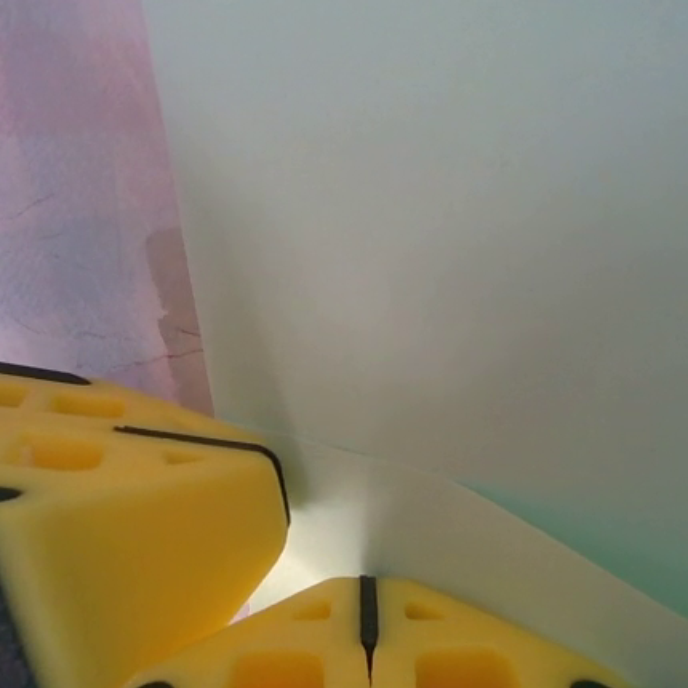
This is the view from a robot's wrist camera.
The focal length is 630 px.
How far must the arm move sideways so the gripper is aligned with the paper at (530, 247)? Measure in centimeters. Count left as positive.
-1.5

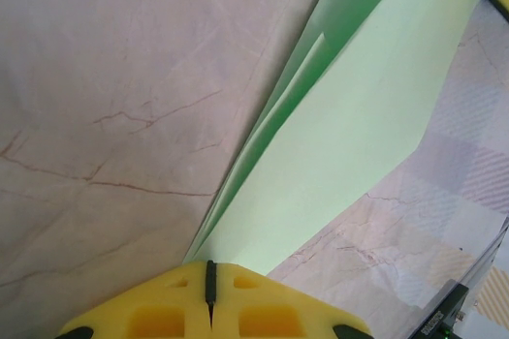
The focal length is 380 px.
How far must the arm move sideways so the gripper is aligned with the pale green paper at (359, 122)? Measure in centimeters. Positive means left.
-4.8

